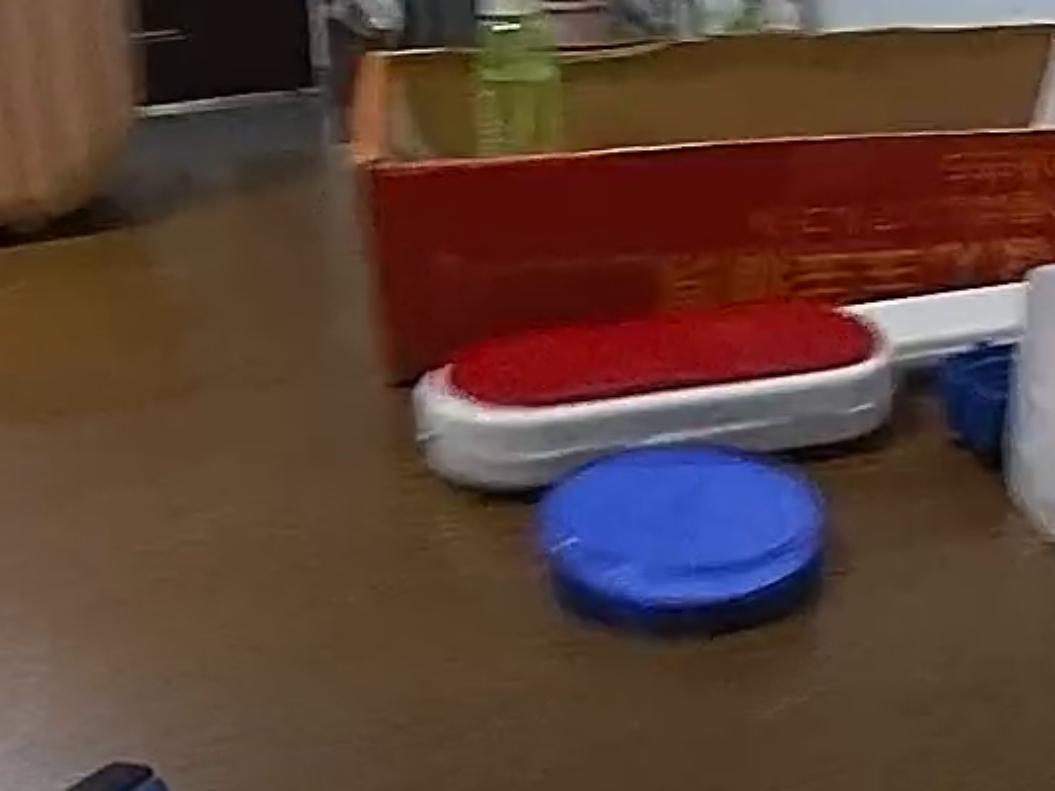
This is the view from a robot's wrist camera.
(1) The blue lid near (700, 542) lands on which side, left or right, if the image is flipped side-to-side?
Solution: left
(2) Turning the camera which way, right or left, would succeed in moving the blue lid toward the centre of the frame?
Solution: right
